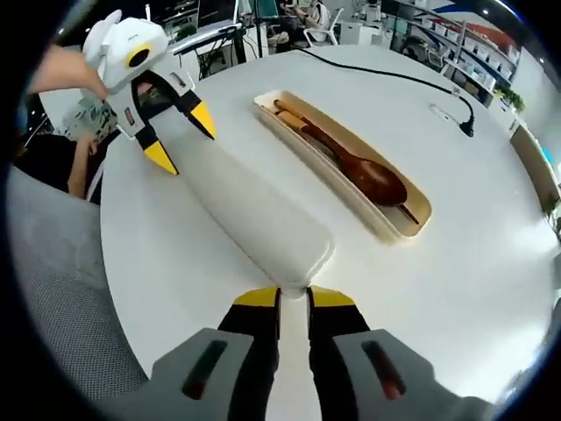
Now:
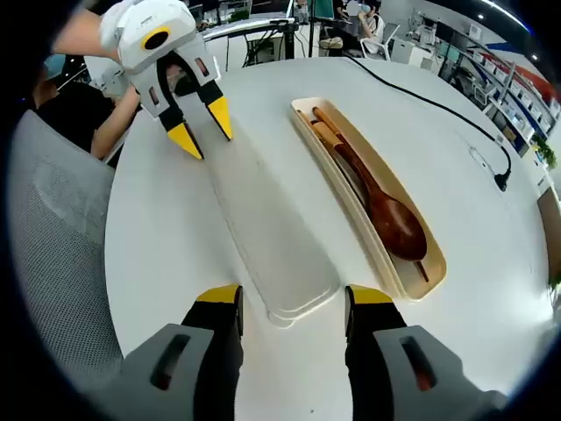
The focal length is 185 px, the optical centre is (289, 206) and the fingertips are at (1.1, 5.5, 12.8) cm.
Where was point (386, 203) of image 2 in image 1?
[360, 165]
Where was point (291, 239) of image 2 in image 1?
[282, 217]
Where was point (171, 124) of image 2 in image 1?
[148, 142]
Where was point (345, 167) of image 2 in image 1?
[316, 143]
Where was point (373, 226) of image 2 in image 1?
[356, 187]
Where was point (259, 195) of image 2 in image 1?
[243, 188]
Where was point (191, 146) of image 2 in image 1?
[167, 162]
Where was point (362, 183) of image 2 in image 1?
[334, 154]
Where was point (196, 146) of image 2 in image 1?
[171, 162]
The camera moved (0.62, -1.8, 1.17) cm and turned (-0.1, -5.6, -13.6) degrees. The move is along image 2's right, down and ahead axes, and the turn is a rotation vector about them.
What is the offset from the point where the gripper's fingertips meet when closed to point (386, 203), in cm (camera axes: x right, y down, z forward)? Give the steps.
Same point in image 1: (360, 165)
Lens distortion: too large to triangulate
Estimated depth ≈ 14.0 cm
Right of the camera ≈ 8.1 cm
Down from the camera ≈ -0.2 cm
Offset = (right, down, depth) - fingertips = (8.1, -0.2, 14.0) - (1.1, 5.5, 12.8) = (7.0, -5.7, 1.2) cm
Between the fingers? no
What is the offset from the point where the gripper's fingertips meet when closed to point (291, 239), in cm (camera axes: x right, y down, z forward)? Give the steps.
Same point in image 1: (282, 217)
Lens distortion: small
Without the rotation = (282, 217) rotated by (0.1, 5.6, 13.6) degrees = (298, 217)
Parallax in y = 217 - 239 = -22 px
Pixels from centre = 217 - 206 = 11 px
Depth = (focal length · move down - pixels from centre · move ahead) / parallax = (185 · (-1.8) - 11 · 1.17) / (-22) = (-333 - 12.87) / (-22) = -345.87 / (-22) = 15.7 cm
Right of the camera = (x - centre x) · depth / focal length = (291 - 289) · 15.7 / 185 = 0.2 cm
Down from the camera = (y - centre y) · depth / focal length = (239 - 206) · 15.7 / 185 = 2.8 cm
Offset = (right, down, depth) - fingertips = (0.2, 2.8, 15.7) - (1.1, 5.5, 12.8) = (-0.9, -2.7, 2.9) cm
Between the fingers? no
